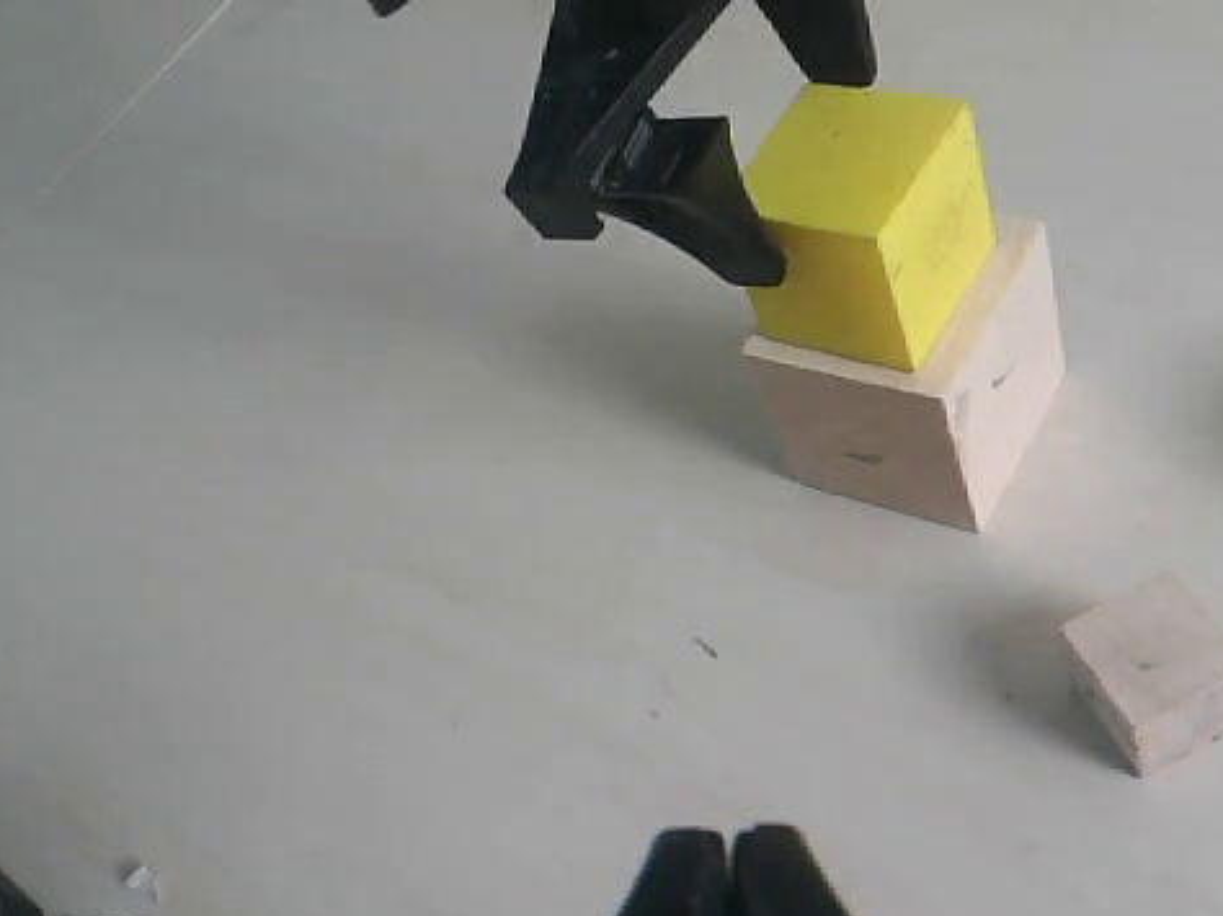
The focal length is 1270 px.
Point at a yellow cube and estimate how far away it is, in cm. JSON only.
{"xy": [868, 179], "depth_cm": 38.6}
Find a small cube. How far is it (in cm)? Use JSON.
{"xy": [1162, 672], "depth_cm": 37.8}
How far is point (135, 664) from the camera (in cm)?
58.9
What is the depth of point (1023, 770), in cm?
41.9
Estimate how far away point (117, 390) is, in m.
0.71
